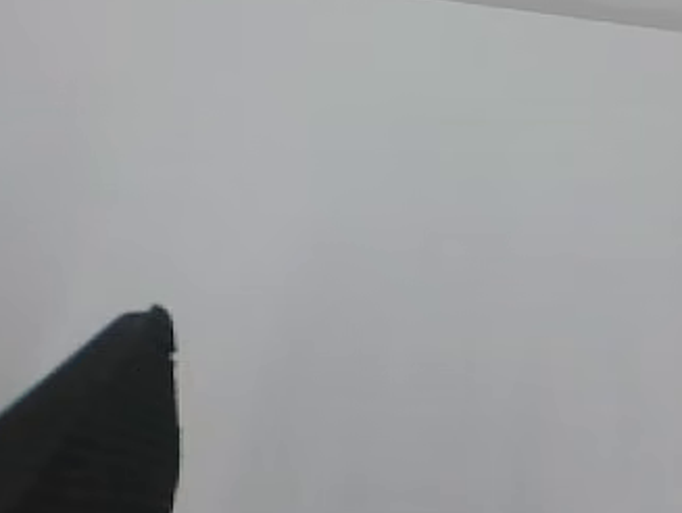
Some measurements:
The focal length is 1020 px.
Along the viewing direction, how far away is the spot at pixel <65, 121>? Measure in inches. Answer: Somewhere near 17 inches.
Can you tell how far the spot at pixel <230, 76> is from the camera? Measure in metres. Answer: About 0.47 metres from the camera.
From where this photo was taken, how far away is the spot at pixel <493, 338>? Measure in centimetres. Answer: The camera is 38 centimetres from the spot at pixel <493, 338>.
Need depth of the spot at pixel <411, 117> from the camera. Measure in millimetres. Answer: Looks like 455 millimetres.
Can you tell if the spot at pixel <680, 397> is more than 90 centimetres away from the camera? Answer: No.
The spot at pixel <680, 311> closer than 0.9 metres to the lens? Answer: Yes.
